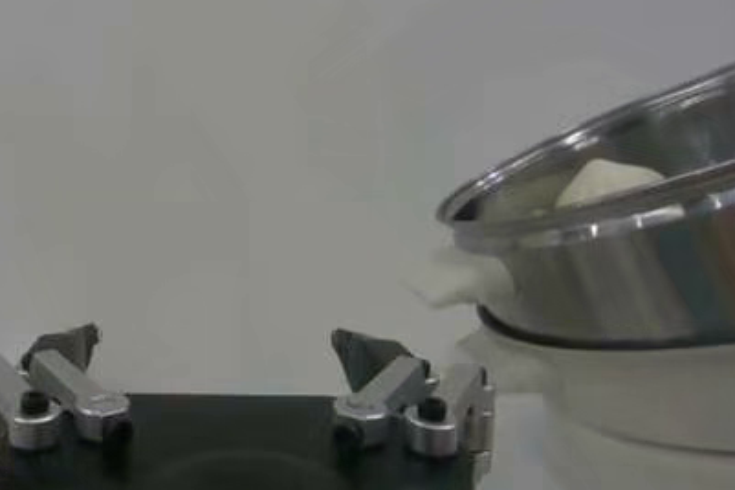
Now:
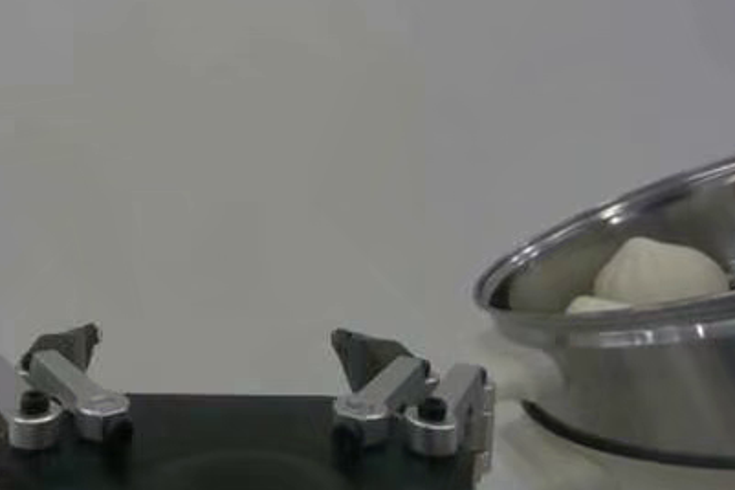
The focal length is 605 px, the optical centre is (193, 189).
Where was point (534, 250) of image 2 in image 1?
[499, 175]
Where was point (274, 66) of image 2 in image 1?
[253, 6]
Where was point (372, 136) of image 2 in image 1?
[349, 75]
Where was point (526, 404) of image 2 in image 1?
[479, 308]
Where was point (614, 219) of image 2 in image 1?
[576, 144]
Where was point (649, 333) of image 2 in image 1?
[594, 227]
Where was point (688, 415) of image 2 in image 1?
[622, 304]
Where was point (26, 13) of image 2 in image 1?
out of view
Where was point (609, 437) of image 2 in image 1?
[554, 332]
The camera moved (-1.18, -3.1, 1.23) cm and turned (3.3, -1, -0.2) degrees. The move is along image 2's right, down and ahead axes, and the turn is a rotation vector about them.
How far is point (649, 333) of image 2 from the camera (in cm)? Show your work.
Match in image 1: (594, 227)
Lens distortion: small
Without the rotation = (594, 227) rotated by (-3.3, 1, 0.2) degrees = (611, 264)
Shift in y = 264 - 333 = -69 px
Pixels from centre = 264 - 189 = 75 px
Depth = (focal length * move down - pixels from centre * move ahead) / shift = (605 * (-3.1) - 75 * 1.23) / (-69) = (-1875.5 - 92.25) / (-69) = -1967.75 / (-69) = 28.5 cm
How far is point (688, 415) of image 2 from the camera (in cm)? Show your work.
Match in image 1: (622, 304)
Lens distortion: small
Without the rotation = (622, 304) rotated by (-3.3, 1, 0.2) degrees = (643, 344)
Shift in y = 344 - 415 = -71 px
Pixels from centre = 344 - 189 = 155 px
Depth = (focal length * move down - pixels from centre * move ahead) / shift = (605 * (-3.1) - 155 * 1.23) / (-71) = (-1875.5 - 190.65) / (-71) = -2066.15 / (-71) = 29.1 cm
